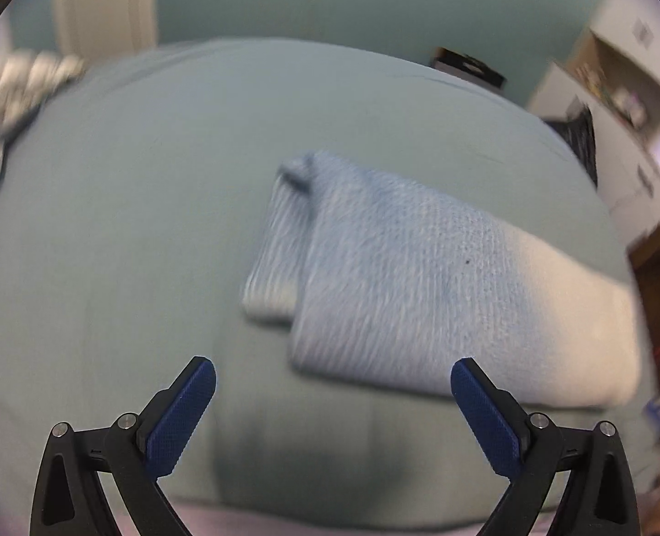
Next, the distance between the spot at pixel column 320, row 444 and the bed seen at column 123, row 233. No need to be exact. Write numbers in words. twenty-seven centimetres
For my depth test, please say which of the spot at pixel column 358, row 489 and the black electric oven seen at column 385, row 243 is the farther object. not in view
